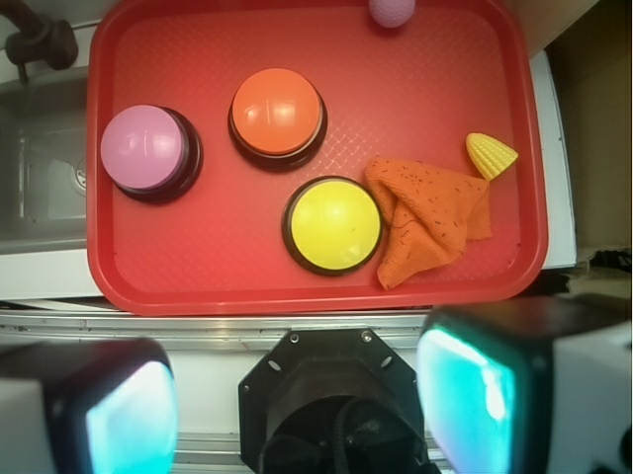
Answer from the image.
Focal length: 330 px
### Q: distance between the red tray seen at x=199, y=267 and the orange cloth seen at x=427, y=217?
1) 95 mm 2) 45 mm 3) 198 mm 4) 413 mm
3)

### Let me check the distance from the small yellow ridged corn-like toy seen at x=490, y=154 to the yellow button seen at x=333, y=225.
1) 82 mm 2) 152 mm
2)

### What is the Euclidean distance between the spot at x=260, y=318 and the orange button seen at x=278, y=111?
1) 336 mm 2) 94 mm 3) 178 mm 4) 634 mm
3)

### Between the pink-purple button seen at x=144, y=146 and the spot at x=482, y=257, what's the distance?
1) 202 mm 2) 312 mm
2)

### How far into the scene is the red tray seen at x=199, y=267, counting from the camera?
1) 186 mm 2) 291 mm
2)

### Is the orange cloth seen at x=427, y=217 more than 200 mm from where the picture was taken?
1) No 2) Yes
2)

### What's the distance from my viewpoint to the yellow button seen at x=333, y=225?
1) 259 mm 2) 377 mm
1)

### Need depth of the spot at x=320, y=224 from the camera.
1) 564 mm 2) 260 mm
2)

